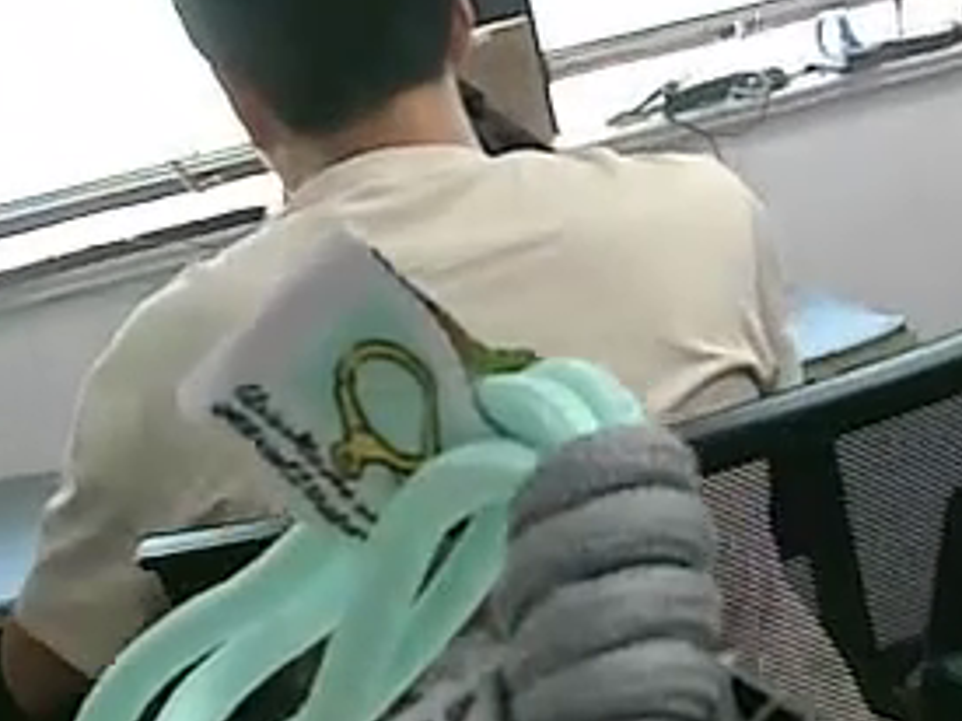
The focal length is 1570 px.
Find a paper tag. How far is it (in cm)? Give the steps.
Location: (348, 383)
Edges: (273, 478), (429, 302)
Apparent size = √((429 - 273)² + (478 - 302)²) = 235 px
Physical size ≈ 2.4 cm
Depth = focal length × physical size / apparent size = 1570 × 2.4 / 235 = 16.0 cm
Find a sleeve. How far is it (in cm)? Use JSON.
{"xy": [82, 603], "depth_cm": 105.4}
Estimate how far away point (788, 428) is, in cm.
83.8
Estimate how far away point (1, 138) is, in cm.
217.4
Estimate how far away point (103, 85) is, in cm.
218.2
